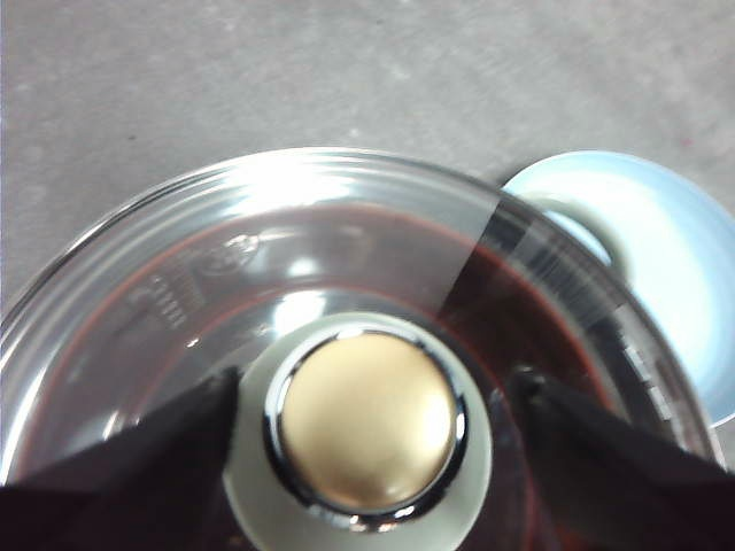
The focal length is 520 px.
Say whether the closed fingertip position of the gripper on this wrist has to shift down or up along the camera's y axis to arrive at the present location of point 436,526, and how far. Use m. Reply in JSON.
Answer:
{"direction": "down", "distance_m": 0.032}

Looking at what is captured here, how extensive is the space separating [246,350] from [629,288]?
0.155 metres

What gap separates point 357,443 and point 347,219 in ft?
0.414

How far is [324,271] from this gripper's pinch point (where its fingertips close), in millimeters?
104

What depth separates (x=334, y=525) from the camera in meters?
0.112

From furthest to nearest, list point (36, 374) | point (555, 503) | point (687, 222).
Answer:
point (687, 222), point (36, 374), point (555, 503)

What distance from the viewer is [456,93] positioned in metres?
0.418

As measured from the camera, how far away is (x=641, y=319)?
196 millimetres

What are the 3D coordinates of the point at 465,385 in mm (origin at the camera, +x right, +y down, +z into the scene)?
(22, 27, 130)

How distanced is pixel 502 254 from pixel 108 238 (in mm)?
152

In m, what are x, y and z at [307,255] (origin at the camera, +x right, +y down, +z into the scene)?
(-0.030, -0.009, 0.226)

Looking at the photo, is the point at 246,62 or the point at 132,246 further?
the point at 246,62

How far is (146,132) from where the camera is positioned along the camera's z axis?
0.367 metres

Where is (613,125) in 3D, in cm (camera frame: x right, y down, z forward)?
(19.2, -12.2, 42.3)

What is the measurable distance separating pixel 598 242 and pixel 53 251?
0.362 metres

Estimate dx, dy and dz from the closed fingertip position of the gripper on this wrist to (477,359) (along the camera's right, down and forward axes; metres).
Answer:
(0.043, 0.009, 0.091)

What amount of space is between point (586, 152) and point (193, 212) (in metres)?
0.287

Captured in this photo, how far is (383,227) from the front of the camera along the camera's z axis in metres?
0.226

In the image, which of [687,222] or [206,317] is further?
[687,222]

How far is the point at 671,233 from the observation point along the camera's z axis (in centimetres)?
38.0

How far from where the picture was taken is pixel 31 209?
0.334 m

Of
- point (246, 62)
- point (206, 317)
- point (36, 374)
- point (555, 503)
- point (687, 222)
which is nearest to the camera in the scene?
point (555, 503)

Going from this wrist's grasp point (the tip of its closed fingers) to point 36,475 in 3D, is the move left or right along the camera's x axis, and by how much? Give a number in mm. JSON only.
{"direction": "left", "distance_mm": 53}

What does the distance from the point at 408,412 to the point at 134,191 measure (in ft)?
0.975

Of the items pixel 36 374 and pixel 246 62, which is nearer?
pixel 36 374

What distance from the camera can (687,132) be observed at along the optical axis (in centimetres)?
42.9

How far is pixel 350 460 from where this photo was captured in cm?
11.1
